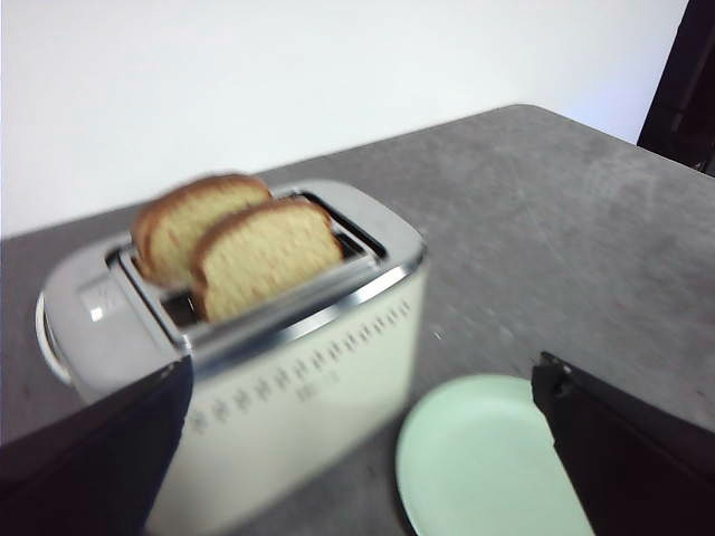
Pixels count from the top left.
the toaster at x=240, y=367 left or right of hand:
left
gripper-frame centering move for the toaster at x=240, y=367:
left: 2.8 inches, down: 3.2 inches
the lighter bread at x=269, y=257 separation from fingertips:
8.1 inches
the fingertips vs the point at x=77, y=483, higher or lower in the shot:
higher
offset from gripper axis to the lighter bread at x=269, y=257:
left: 2.4 inches, down: 1.4 inches
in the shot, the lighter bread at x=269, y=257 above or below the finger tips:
above
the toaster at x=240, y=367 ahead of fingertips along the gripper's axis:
5.4 inches
